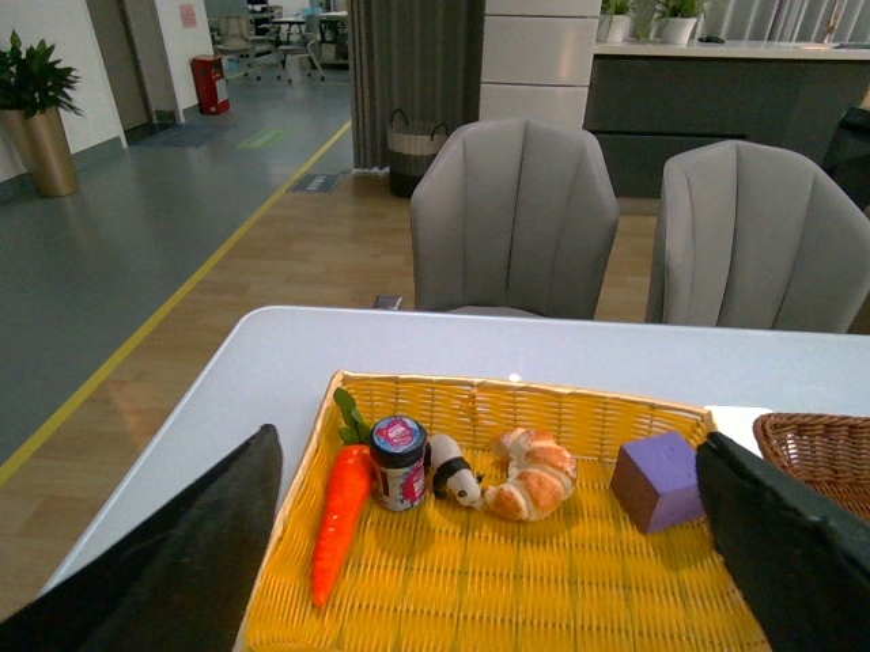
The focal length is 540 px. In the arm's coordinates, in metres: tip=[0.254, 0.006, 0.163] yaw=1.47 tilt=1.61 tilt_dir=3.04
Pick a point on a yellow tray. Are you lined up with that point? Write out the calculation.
Yellow tray: at (544, 598)
Going straight down, the gripper lands: below the image
Error right in the image ≈ 0.089 m
Error up in the image ≈ 0.201 m
Image right, in the arm's axes = (cos(yaw), sin(yaw)) = (cos(1.47), sin(1.47)) = (0.101, 0.995)
Image up, in the arm's axes = (-sin(yaw), cos(yaw)) = (-0.995, 0.101)
Move = error right × image right + error up × image up = 0.089 × (0.101, 0.995) + 0.201 × (-0.995, 0.101) = (-0.191, 0.109) m
Goal = tip + move = (0.254, 0.006) + (-0.191, 0.109) = (0.063, 0.115) m
Distance to move = √((-0.191)² + 0.109²) = 0.220 m
Lined up (within 0.02 m)? 0.220 ≥ 0.02, so no
